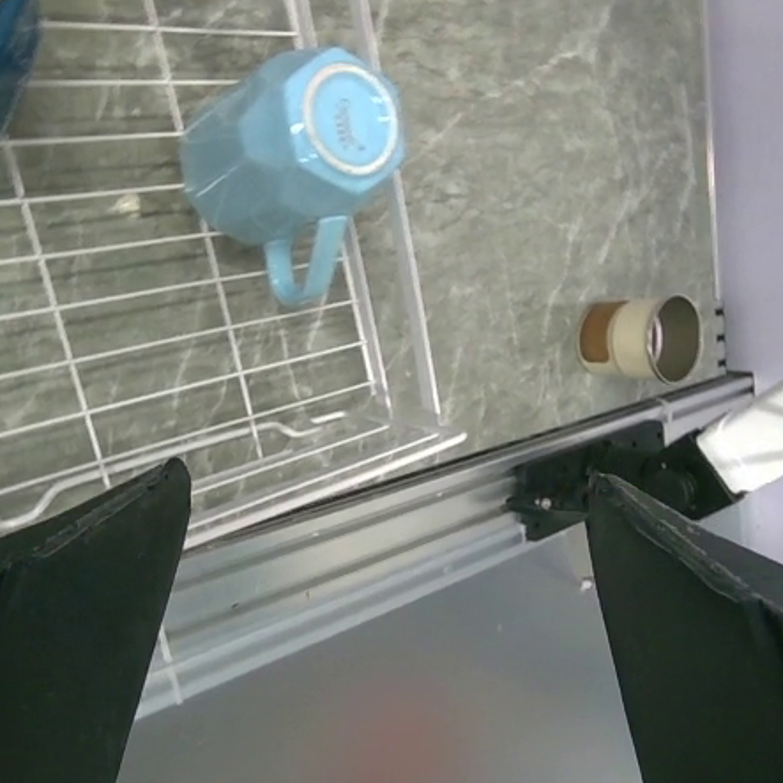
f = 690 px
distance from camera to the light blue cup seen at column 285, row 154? Around 29.5 cm.
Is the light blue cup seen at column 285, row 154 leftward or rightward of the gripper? Hmm, left.
